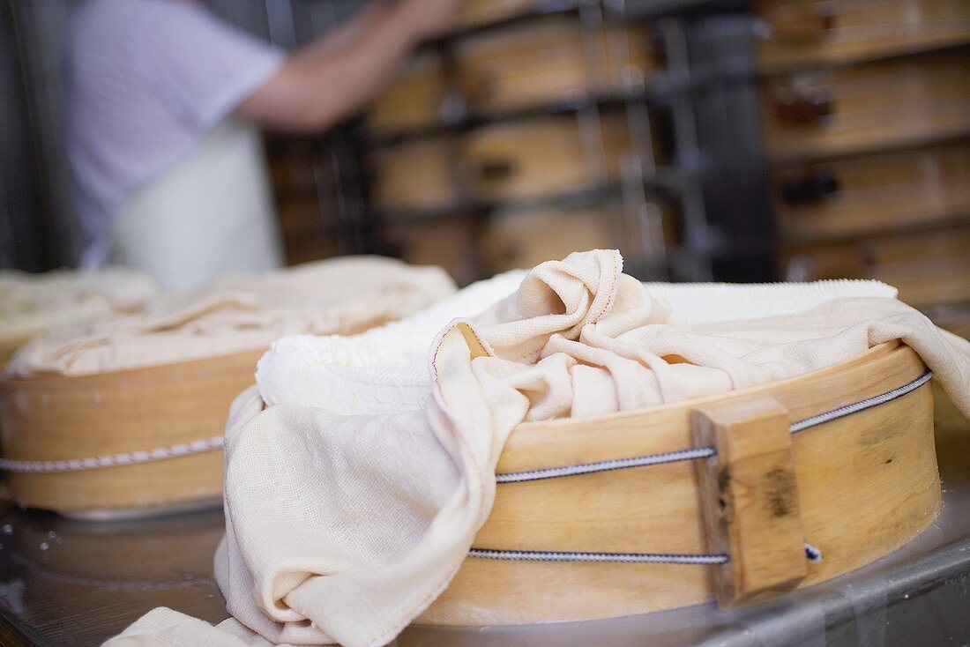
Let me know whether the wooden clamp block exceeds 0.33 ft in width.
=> nope
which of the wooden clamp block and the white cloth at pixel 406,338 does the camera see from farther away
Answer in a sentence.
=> Comparing how far the wooden clamp block and the white cloth at pixel 406,338 are from the camera, the farther is the white cloth.
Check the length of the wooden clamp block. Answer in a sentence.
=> At full length, the wooden clamp block measures close to 0.4 ft.
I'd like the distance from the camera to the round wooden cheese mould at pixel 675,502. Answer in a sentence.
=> The round wooden cheese mould at pixel 675,502 sits 3.6 ft from the camera.
